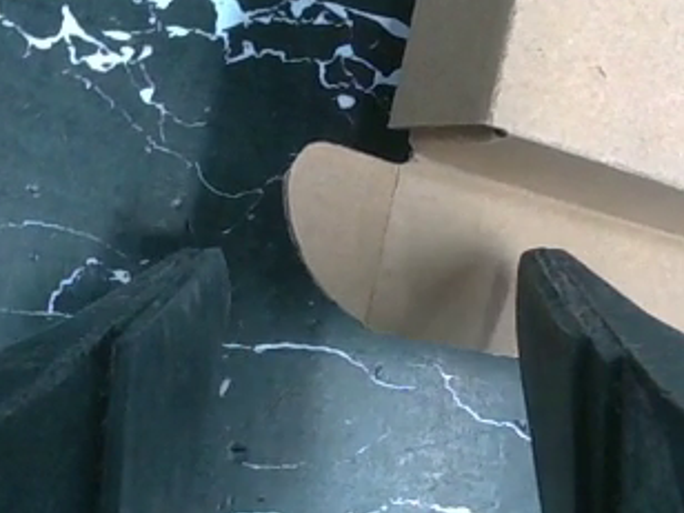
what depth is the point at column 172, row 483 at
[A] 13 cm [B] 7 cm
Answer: [A] 13 cm
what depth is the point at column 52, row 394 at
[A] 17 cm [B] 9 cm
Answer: [B] 9 cm
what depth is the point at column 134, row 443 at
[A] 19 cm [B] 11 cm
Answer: [B] 11 cm
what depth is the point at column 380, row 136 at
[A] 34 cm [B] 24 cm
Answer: [B] 24 cm
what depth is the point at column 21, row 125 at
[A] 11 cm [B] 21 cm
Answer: [B] 21 cm
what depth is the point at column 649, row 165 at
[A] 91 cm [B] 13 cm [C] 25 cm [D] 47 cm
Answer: [B] 13 cm
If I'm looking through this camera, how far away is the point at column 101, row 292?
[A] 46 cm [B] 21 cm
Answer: [B] 21 cm
